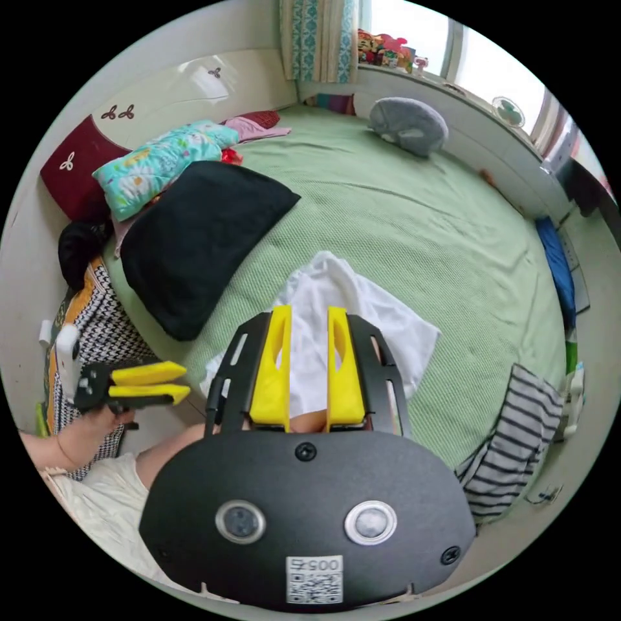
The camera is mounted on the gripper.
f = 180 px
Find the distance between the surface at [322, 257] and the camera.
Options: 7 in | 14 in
14 in
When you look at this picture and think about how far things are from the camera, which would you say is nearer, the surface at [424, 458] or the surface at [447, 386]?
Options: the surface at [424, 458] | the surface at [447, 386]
the surface at [424, 458]
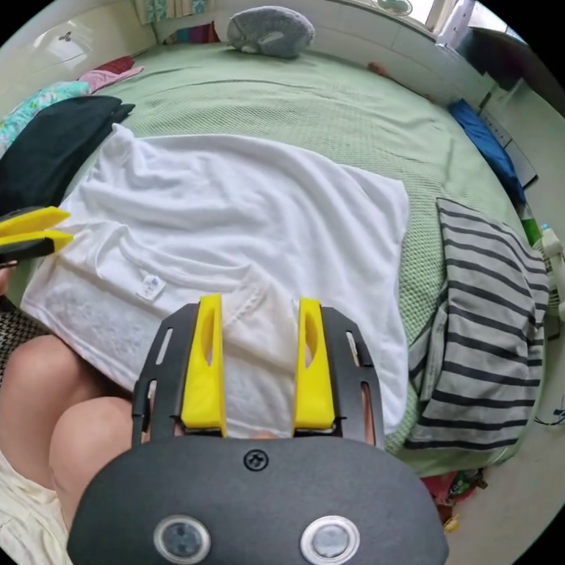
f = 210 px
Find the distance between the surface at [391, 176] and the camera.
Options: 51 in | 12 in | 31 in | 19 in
12 in
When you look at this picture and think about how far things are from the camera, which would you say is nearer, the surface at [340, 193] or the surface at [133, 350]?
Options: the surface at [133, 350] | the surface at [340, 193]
the surface at [133, 350]
